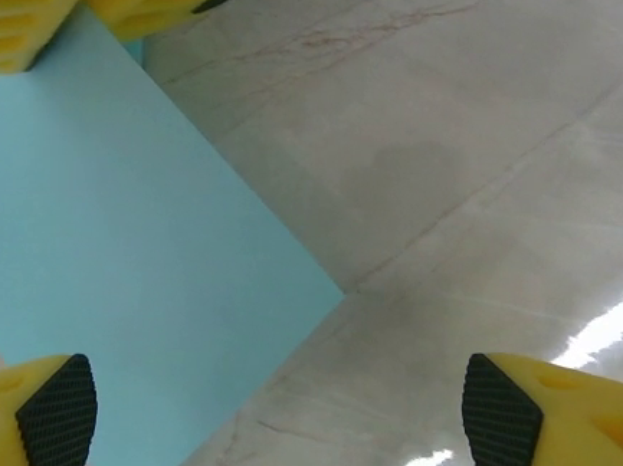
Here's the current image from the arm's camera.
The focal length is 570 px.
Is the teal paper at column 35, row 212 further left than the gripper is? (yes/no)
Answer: Yes.
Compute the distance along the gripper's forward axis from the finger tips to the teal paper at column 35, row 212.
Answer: Still 38 millimetres.
